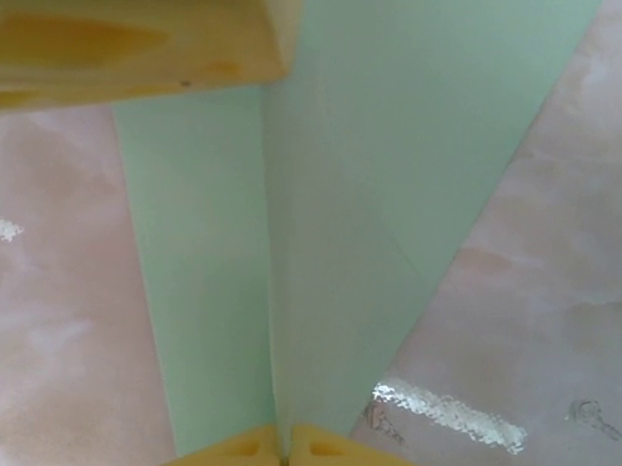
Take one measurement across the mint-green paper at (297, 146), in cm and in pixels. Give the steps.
True size: about 7.7 cm
Endpoints: (207, 94), (461, 242)
Size in the image = sqrt((461 - 207)^2 + (242 - 94)^2) = 294 px
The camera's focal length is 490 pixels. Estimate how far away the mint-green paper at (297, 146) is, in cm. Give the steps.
Depth = focal length * true size / size in the image = 490 * 7.7 / 294 = 12.8 cm
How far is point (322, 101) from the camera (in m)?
0.131
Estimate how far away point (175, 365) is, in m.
0.119
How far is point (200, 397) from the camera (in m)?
0.119
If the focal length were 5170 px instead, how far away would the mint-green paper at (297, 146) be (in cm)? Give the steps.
Depth = focal length * true size / size in the image = 5170 * 7.7 / 294 = 135.4 cm
